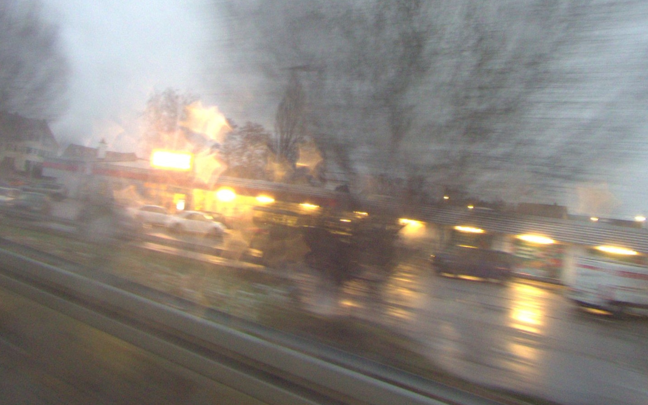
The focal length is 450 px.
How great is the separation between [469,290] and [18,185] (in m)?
54.7

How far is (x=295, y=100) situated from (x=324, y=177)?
3.07 feet

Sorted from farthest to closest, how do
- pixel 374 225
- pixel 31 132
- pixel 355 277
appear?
pixel 31 132 > pixel 355 277 > pixel 374 225

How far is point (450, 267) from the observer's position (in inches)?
238

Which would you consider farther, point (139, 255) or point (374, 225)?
point (139, 255)

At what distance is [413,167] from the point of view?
521 centimetres

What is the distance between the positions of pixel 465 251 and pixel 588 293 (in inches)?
749

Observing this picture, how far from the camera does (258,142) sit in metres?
5.09

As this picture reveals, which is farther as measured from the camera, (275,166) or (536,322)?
(536,322)

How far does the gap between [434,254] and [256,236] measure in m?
4.46

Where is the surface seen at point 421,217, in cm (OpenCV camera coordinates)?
(119, 17, 553)

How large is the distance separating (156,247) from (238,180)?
25405 millimetres

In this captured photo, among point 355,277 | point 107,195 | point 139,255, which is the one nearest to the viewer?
point 355,277

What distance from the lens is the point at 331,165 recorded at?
575 cm

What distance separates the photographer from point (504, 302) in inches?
791

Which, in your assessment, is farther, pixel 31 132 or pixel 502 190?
pixel 31 132

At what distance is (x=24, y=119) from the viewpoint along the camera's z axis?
11.6 metres

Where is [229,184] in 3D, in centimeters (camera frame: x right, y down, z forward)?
(-943, -177, 4467)

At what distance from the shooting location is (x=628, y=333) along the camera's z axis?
23.6 ft

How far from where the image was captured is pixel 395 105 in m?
4.71

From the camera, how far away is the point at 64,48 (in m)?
12.9

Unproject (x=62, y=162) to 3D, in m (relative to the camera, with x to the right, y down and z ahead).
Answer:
(-34.20, -5.03, 58.00)

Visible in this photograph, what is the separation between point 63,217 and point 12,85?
11183mm
